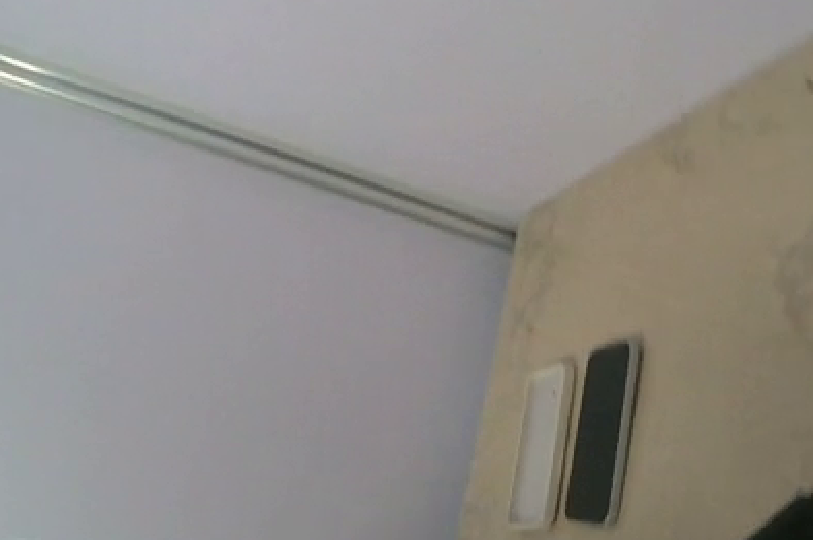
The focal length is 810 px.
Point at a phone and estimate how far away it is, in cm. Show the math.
Position in the image: (595, 491)
Opposite edges: (589, 522), (616, 343)
Apparent size = √((616 - 589)² + (522 - 343)²) = 181 px
Real size ≈ 14.6 cm
Depth = focal length × real size / apparent size = 810 × 14.6 / 181 = 65.3 cm
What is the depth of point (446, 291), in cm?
98.0
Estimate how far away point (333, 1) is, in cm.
64.1
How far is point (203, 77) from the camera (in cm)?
81.3
